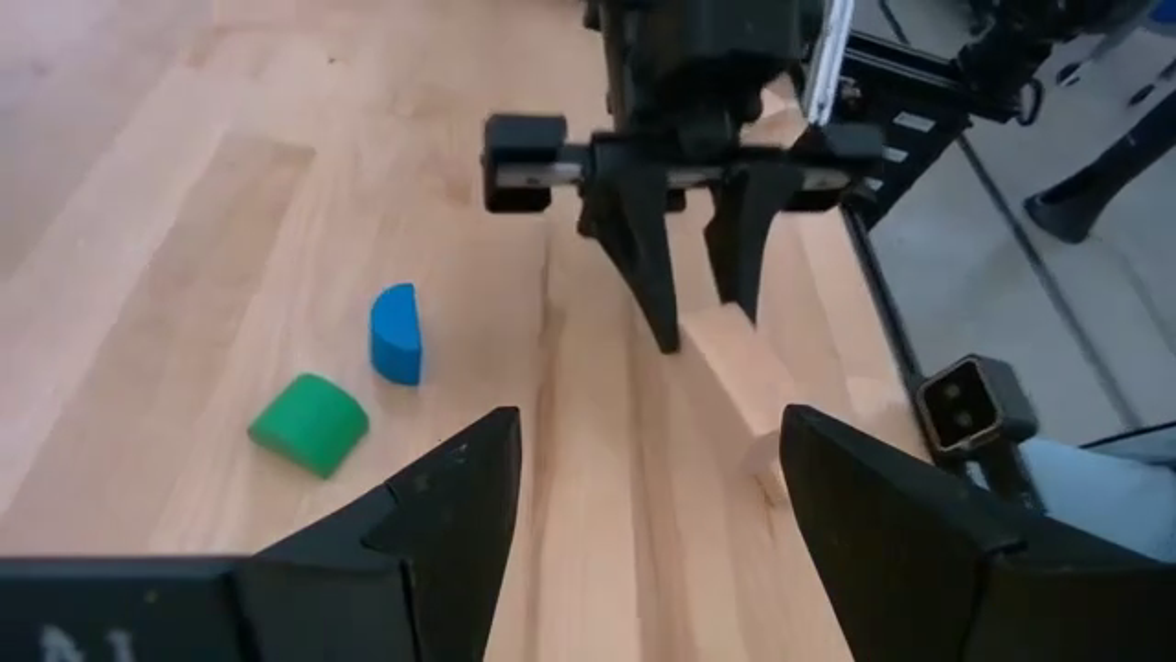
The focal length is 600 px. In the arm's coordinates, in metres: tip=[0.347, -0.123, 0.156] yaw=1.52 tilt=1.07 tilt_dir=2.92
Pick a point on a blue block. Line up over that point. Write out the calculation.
Blue block: pixel (397, 350)
Spot straight below the gripper: (496, 642)
Gap right in the image ~ -0.059 m
Gap up in the image ~ 0.103 m
Image right, in the arm's axes = (cos(yaw), sin(yaw)) = (cos(1.52), sin(1.52)) = (0.051, 0.999)
Image up, in the arm's axes = (-sin(yaw), cos(yaw)) = (-0.999, 0.051)
Move = gap right * image right + gap up * image up = -0.059 * (0.051, 0.999) + 0.103 * (-0.999, 0.051) = (-0.106, -0.054) m
Target = tip + move = (0.347, -0.123) + (-0.106, -0.054) = (0.241, -0.177) m
Length of the move = sqrt((-0.106)**2 + (-0.054)**2) = 0.119 m
Lined up to begin with (within 0.02 m)? 0.119 >= 0.02, so no
